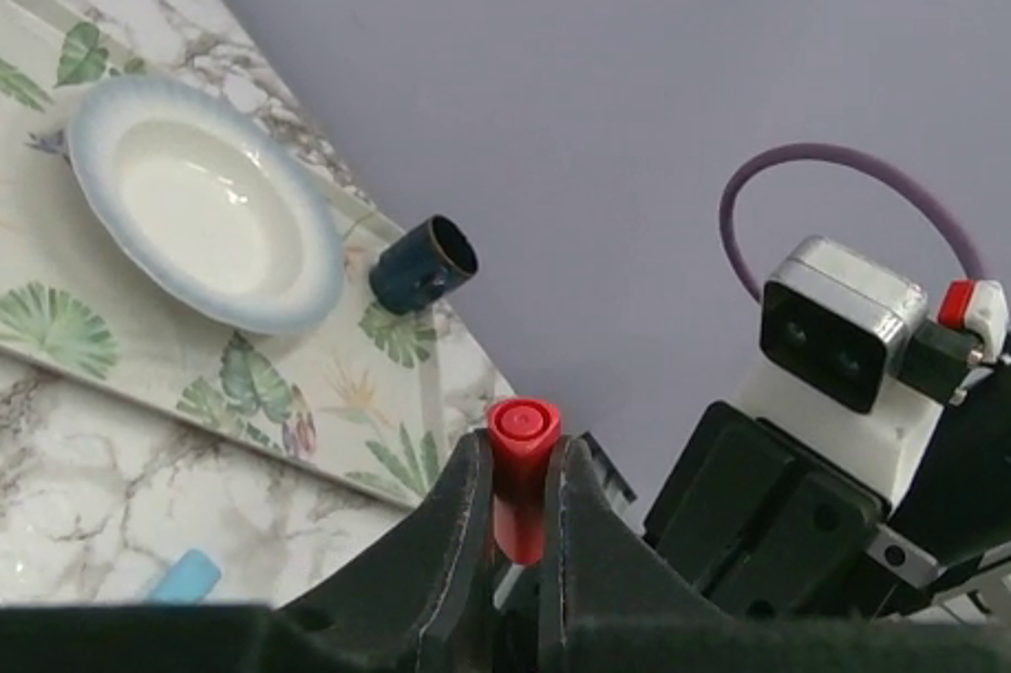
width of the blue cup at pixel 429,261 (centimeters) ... 6.0
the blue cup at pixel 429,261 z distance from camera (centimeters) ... 73.0
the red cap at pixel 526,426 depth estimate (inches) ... 5.4
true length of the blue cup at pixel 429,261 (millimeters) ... 96
